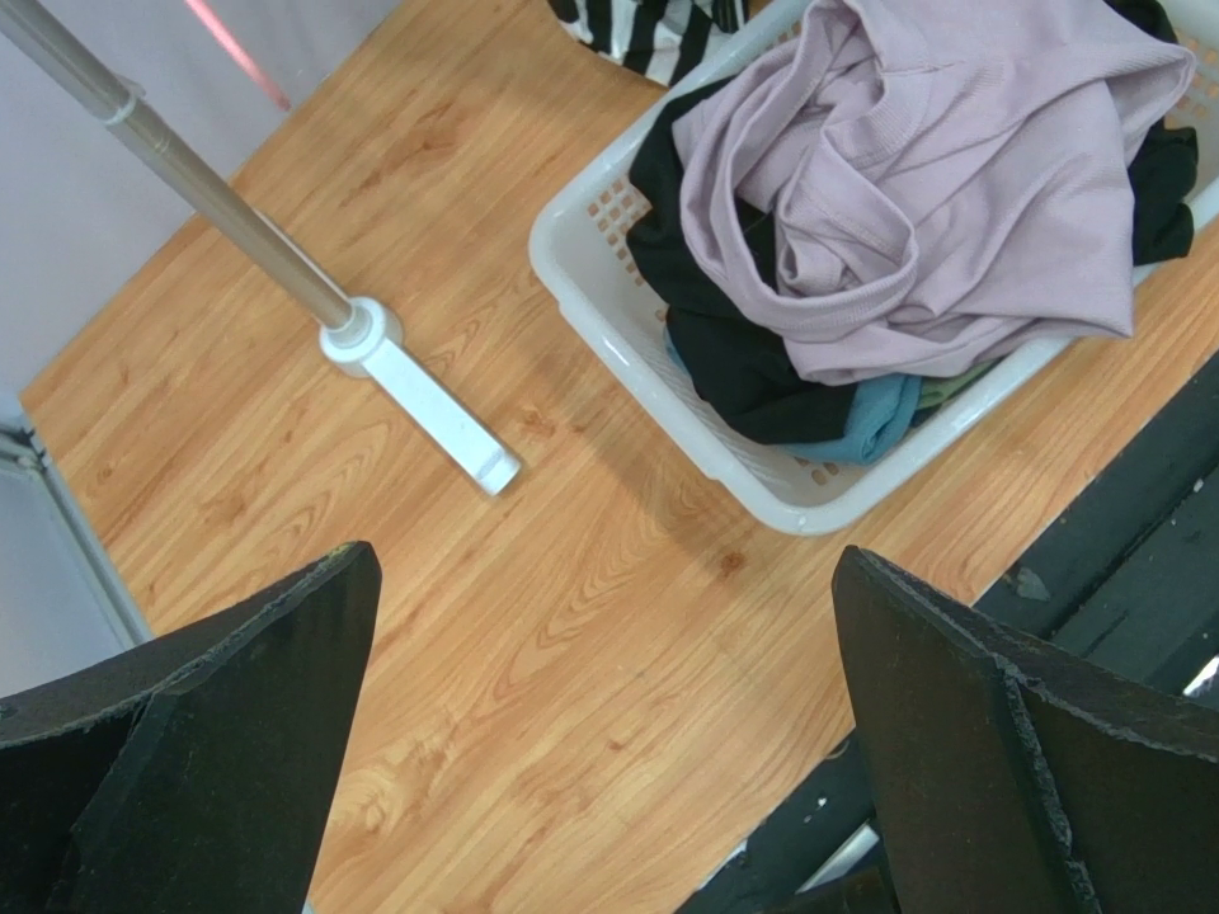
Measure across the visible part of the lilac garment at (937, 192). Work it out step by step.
True span ≈ 20.9 cm
Endpoints: (683, 192), (1130, 192)
Span in the image = 1130 − 683 = 447 px
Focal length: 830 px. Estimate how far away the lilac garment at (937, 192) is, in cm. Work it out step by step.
Depth = focal length × true span / span in the image = 830 × 20.9 / 447 = 38.8 cm
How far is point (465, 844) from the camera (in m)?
0.508
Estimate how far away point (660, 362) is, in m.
0.477
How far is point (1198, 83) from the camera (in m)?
0.432
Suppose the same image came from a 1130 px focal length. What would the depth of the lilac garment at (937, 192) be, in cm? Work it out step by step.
Depth = focal length × true span / span in the image = 1130 × 20.9 / 447 = 52.8 cm
